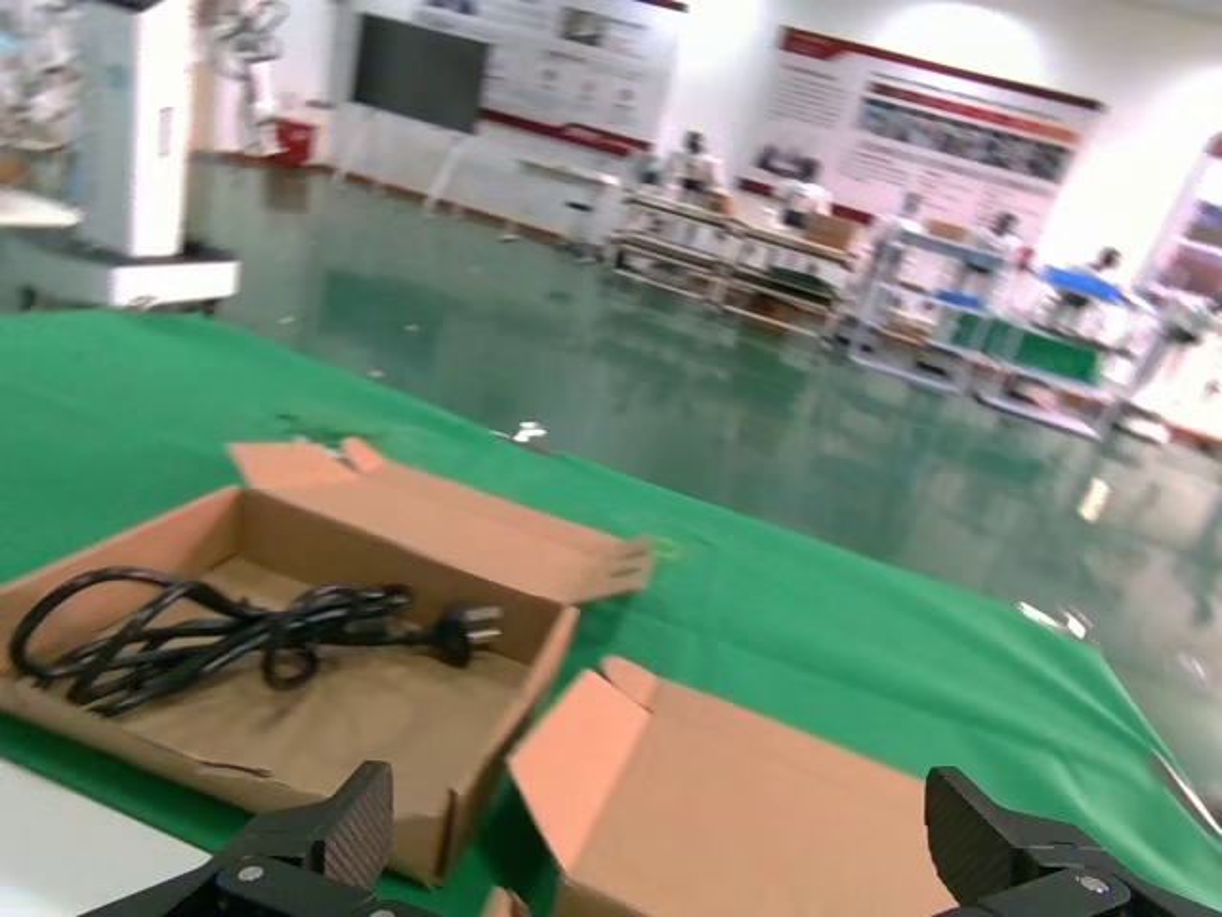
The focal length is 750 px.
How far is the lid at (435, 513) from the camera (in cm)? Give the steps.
True span ~ 31.5 cm
Edge pixels: (236, 445), (644, 586)
Span in pixels = sqrt((644 - 236)**2 + (586 - 445)**2) = 432 px
Depth = focal length * true span / span in pixels = 750 * 31.5 / 432 = 54.7 cm
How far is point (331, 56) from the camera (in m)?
6.310
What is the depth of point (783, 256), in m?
6.004
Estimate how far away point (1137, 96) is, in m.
5.434
